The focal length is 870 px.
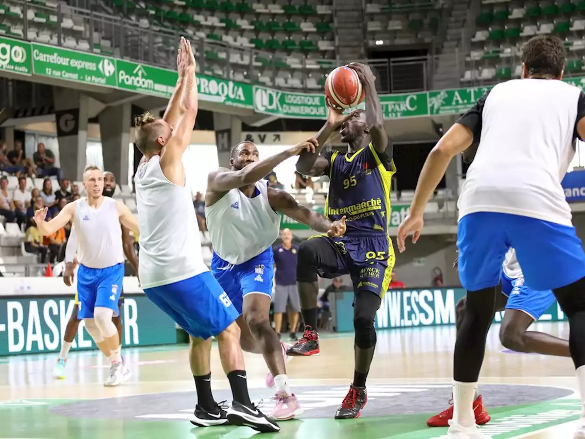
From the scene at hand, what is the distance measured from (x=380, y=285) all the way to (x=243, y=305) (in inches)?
40.7

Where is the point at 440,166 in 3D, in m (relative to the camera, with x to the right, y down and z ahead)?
(0.73, -0.26, 4.26)

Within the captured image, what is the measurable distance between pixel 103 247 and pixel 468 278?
6.08 metres

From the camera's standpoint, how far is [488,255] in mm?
4141

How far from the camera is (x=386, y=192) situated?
6761 millimetres

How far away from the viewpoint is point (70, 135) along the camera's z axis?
25019 mm

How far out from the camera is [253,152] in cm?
649

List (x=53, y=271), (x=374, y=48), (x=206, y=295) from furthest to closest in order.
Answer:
(x=374, y=48), (x=53, y=271), (x=206, y=295)

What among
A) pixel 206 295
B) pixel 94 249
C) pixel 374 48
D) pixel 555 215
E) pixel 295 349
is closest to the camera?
pixel 555 215

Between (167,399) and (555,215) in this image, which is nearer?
(555,215)

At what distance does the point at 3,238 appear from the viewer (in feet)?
62.4

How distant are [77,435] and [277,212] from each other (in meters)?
2.16

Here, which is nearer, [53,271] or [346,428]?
[346,428]

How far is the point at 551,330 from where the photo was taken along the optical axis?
15951 millimetres

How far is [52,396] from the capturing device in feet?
27.0

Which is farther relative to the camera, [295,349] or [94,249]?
[94,249]

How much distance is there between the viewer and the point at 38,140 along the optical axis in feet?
93.4

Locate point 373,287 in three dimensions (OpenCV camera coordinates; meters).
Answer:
(0.59, 0.50, 6.39)

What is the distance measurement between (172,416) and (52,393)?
2.57 metres

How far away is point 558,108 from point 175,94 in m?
2.82

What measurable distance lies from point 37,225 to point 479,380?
14.7ft

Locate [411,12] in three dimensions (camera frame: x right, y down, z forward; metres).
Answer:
(4.39, -7.62, 31.89)

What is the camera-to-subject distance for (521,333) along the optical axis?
590cm
